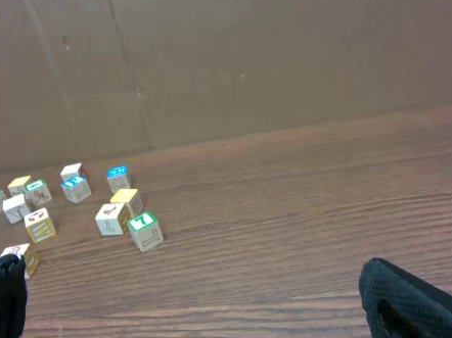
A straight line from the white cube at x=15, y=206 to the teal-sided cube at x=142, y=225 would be 9.4 in long.
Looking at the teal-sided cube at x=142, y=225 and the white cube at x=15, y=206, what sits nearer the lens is the teal-sided cube.
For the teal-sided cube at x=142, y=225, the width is 1.3 in.
